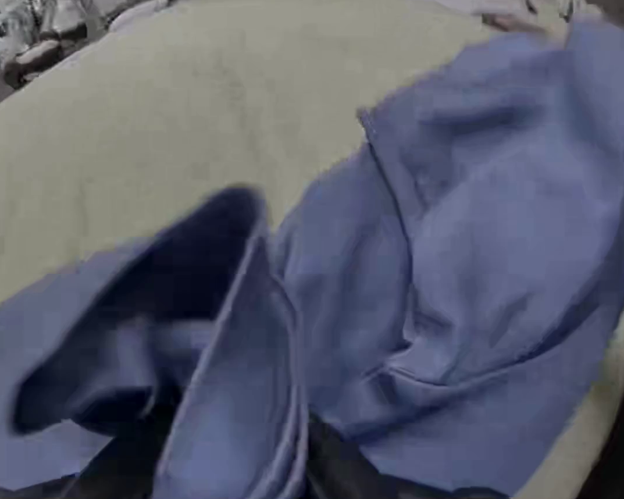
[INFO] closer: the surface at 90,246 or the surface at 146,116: the surface at 90,246
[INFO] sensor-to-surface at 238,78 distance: 12.5 inches
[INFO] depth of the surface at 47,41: 85.7 inches
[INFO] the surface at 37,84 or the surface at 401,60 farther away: the surface at 37,84
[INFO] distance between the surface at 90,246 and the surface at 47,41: 151.8 inches
